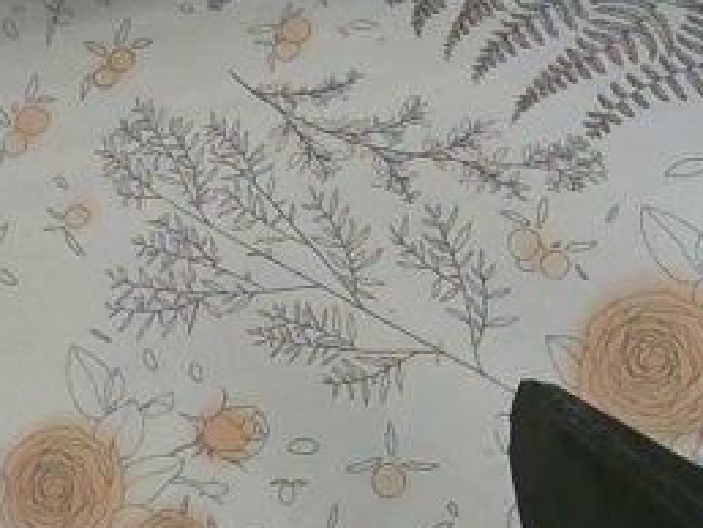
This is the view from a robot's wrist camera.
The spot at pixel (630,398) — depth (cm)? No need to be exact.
Its depth is about 29 cm.

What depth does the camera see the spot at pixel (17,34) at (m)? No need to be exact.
Estimated at 0.37 m.

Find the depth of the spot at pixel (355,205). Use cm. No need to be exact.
Maybe 32 cm.

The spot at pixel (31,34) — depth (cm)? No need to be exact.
Roughly 37 cm from the viewpoint.

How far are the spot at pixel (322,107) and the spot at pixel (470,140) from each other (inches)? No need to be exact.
2 in

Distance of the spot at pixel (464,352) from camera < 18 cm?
no

